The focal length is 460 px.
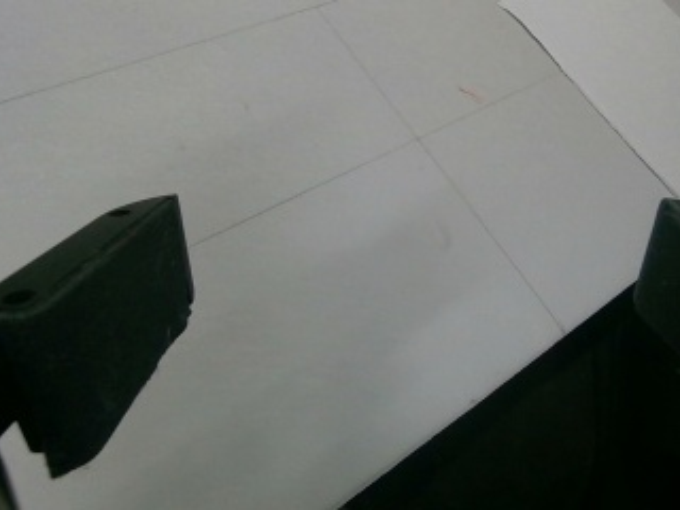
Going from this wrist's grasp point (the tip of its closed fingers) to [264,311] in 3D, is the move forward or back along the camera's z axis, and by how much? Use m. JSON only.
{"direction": "forward", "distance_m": 0.066}

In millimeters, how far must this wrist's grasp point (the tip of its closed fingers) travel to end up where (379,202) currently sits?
90

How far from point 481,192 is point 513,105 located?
0.057 m

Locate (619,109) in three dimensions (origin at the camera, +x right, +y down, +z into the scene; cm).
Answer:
(14.9, -7.8, 23.1)

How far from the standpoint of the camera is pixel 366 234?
18.9 cm

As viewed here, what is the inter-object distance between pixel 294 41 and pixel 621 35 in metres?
0.190

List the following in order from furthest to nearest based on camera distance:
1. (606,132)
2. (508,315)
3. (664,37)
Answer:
(664,37)
(606,132)
(508,315)

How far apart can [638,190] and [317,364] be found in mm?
175

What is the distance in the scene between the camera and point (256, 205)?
189 mm

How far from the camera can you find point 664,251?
75 millimetres

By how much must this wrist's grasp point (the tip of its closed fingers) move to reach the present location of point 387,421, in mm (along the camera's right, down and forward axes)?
(2, 63, 55)

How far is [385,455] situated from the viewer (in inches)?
6.18

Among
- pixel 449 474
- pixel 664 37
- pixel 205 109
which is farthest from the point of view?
pixel 664 37

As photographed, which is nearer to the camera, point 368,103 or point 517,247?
point 517,247

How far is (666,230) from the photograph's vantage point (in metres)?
0.074

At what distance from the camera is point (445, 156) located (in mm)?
208

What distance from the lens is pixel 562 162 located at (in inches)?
8.43

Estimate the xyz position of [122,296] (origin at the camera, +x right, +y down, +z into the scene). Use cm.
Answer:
(-3.3, 0.6, 7.3)

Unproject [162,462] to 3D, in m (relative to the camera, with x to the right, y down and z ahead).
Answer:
(-0.056, 0.066, 0.151)

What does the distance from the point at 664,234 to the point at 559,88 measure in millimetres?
188

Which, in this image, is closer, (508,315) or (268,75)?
(508,315)

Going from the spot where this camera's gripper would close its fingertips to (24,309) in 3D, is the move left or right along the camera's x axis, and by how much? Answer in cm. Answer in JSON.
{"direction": "left", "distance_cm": 5.2}

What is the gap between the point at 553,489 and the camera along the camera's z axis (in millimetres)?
158

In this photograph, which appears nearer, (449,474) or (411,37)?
(449,474)

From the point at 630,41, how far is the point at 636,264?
5.72 inches

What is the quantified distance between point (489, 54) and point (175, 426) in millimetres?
224

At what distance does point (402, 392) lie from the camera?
0.166m
